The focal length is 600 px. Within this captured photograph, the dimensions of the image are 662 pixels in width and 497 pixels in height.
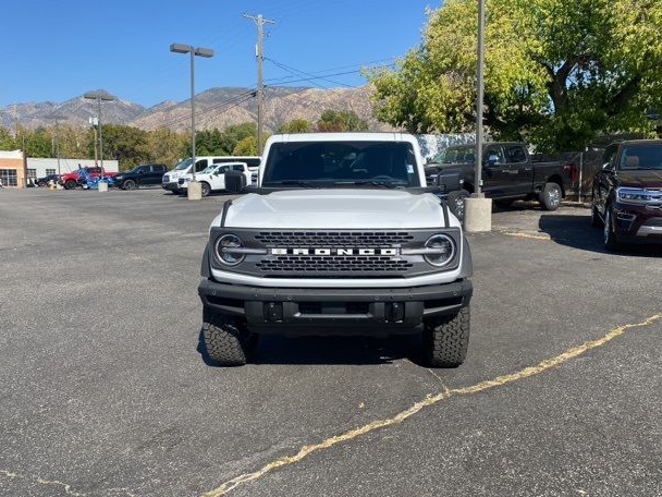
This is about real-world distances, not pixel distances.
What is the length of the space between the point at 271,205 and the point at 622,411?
2.79m

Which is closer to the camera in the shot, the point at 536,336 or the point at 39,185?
the point at 536,336

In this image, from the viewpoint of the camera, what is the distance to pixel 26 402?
423 centimetres

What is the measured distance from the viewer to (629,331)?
5670 millimetres

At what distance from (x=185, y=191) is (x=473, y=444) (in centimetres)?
2880

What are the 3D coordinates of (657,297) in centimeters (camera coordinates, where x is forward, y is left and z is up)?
(704, -381, -57)

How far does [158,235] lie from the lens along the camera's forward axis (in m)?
13.7

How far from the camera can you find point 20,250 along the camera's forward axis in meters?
12.0

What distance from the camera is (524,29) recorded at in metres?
19.2

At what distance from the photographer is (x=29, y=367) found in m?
4.96

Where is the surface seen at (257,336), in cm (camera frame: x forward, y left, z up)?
(525, 64, -76)

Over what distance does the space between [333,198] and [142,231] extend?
36.1ft

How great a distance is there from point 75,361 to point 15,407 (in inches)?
38.3

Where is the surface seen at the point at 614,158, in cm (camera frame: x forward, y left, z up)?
(1115, -526, 167)

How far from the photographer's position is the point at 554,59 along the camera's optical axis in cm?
1982

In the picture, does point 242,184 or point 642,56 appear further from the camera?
point 642,56

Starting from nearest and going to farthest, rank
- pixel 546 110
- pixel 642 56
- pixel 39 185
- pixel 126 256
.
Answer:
1. pixel 126 256
2. pixel 642 56
3. pixel 546 110
4. pixel 39 185

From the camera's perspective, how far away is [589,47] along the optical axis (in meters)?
19.3

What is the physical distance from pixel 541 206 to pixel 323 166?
44.1ft

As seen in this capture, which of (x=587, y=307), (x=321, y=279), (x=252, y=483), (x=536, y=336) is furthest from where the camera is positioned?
(x=587, y=307)

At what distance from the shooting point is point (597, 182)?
12578mm

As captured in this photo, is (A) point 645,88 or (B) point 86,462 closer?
(B) point 86,462

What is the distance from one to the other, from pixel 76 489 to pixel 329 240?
206 centimetres
